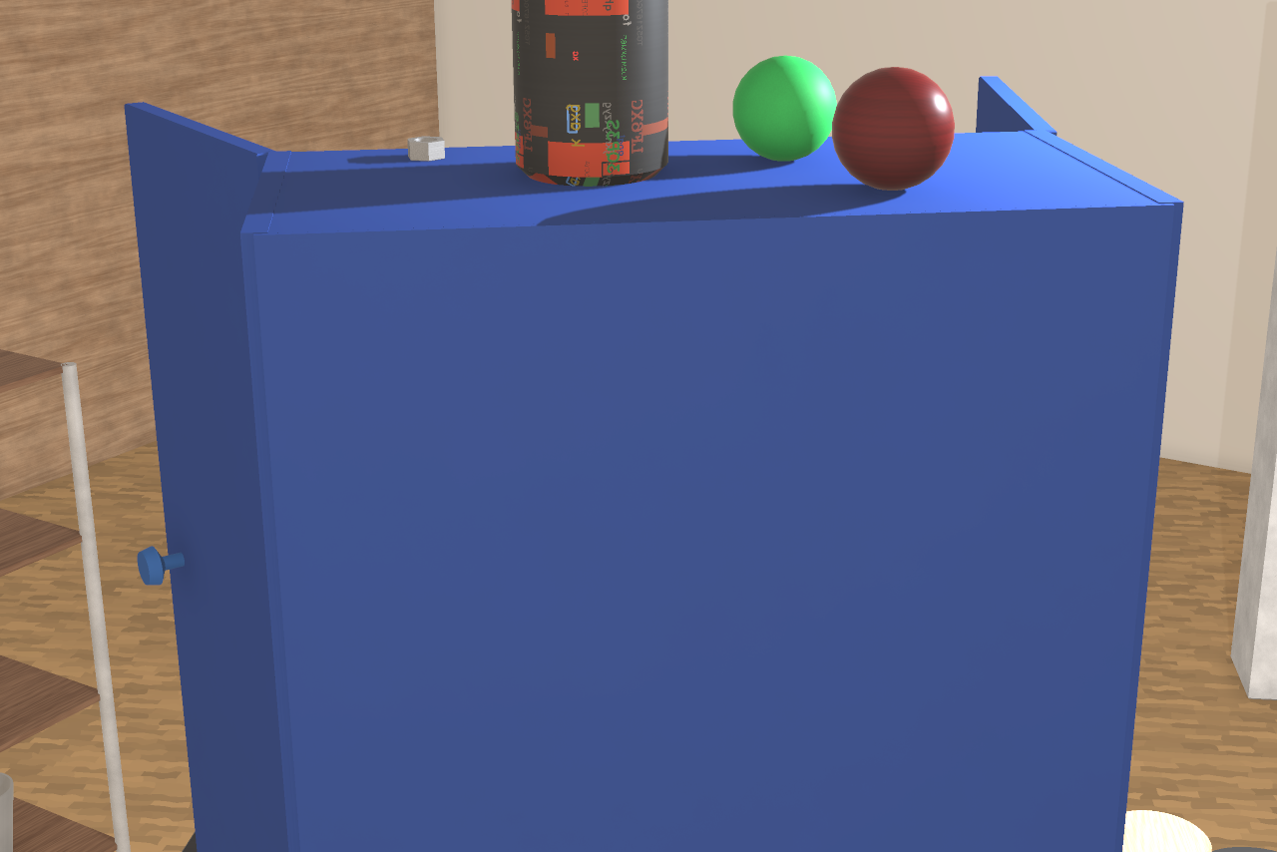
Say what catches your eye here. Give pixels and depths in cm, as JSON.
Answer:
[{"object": "ball", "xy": [784, 108], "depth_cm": 96.5}]

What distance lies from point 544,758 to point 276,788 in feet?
1.079

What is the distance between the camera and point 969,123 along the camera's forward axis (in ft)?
15.365

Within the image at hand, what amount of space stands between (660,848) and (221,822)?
472 mm

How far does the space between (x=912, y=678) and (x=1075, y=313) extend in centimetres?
21.0

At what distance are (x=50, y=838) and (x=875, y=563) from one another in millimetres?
1930

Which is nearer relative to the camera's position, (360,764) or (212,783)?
(360,764)

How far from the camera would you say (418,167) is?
38.98 inches

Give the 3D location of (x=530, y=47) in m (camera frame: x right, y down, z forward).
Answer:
(-0.055, -0.192, 0.923)

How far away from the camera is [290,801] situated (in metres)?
0.940

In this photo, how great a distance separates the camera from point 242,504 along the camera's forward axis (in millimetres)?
1156

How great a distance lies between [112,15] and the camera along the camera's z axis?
14.611ft

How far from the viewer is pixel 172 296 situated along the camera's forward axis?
1193 millimetres

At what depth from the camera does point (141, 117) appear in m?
1.177

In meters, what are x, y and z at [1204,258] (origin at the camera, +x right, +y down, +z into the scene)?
(1.386, -0.409, 4.456)

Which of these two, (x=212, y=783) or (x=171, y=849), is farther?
(x=171, y=849)

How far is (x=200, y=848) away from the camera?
1378 mm

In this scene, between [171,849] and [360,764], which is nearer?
[360,764]
